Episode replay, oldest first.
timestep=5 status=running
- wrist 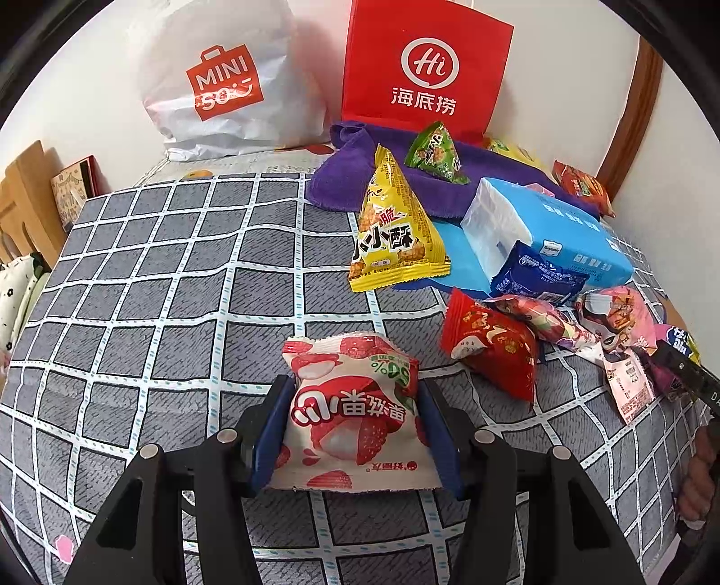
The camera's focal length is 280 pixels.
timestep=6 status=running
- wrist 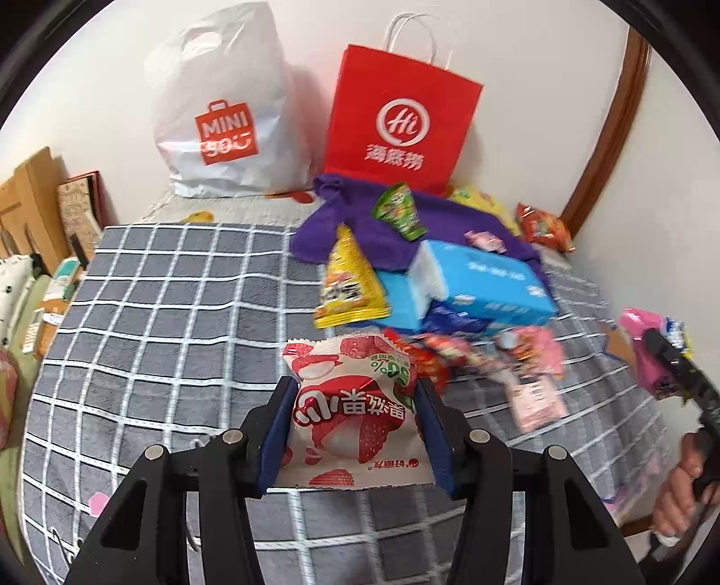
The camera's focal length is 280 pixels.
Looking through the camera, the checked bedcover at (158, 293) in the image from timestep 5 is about 5.7 in away.
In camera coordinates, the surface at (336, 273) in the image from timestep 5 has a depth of 6.8 in.
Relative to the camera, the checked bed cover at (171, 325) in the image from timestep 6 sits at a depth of 8.1 in.
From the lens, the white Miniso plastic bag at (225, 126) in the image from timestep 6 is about 11.9 in away.
